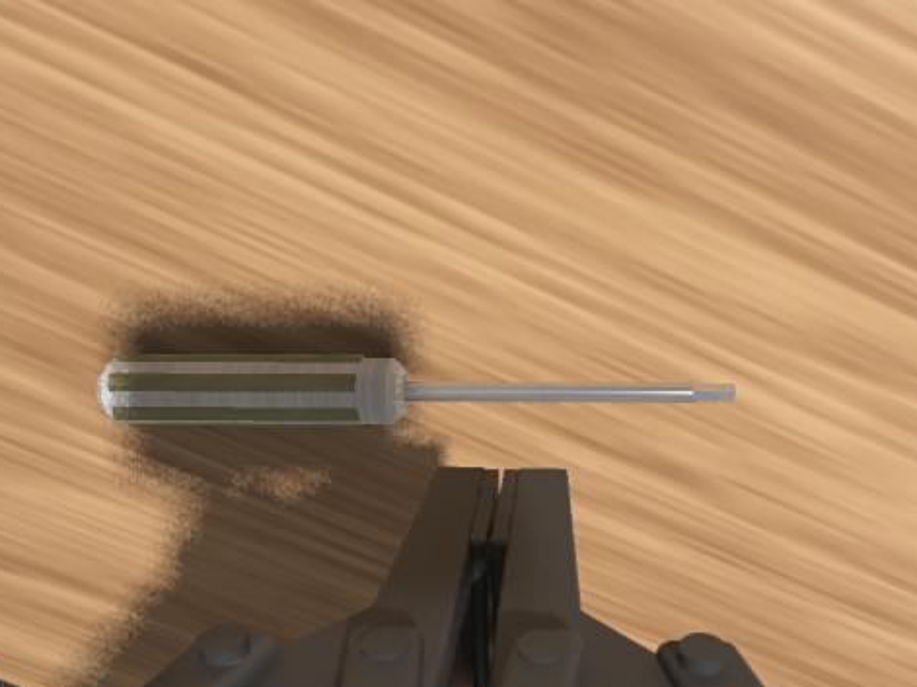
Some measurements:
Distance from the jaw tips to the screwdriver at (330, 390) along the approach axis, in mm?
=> 88 millimetres in the pointing direction.
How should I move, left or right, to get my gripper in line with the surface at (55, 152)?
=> Should be left.
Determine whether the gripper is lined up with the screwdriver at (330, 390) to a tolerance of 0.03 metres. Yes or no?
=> no
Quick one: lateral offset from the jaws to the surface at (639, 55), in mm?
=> Just about 23 millimetres right.
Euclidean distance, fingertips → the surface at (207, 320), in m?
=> The gap is 0.133 metres.
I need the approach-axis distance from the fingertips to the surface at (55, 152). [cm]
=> Approx. 10.6 centimetres.
